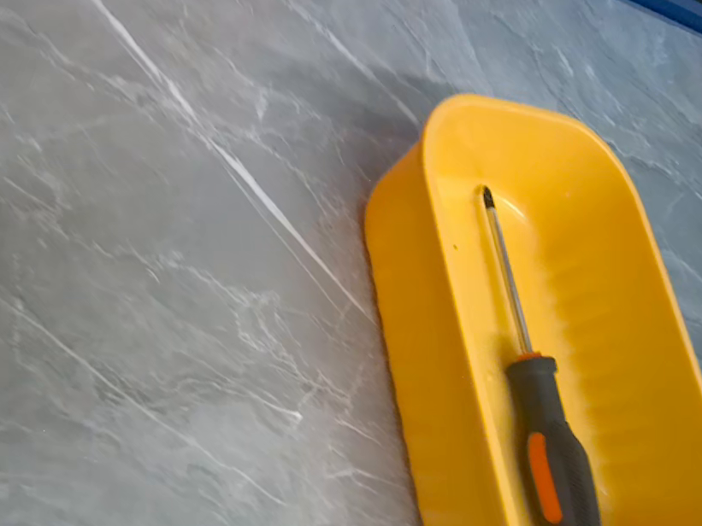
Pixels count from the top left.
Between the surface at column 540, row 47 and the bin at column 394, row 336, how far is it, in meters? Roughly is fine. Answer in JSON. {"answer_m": 0.31}
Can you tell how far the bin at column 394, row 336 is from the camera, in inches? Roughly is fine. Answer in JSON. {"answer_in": 11}
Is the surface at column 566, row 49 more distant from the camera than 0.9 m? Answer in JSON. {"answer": false}
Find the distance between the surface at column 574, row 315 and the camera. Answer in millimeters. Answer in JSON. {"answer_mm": 379}
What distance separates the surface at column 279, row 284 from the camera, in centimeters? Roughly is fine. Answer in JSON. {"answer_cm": 28}
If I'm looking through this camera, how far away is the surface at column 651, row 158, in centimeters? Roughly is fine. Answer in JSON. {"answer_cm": 54}
